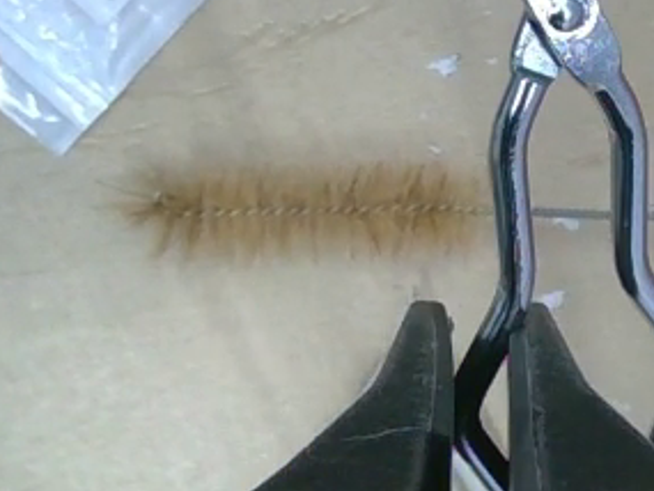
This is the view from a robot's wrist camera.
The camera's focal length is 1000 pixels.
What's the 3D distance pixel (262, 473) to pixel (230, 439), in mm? 13 mm
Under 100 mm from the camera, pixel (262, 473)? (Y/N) N
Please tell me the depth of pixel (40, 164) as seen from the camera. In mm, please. 277 mm
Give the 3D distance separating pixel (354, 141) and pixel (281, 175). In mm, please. 22 mm
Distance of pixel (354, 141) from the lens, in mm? 272 mm
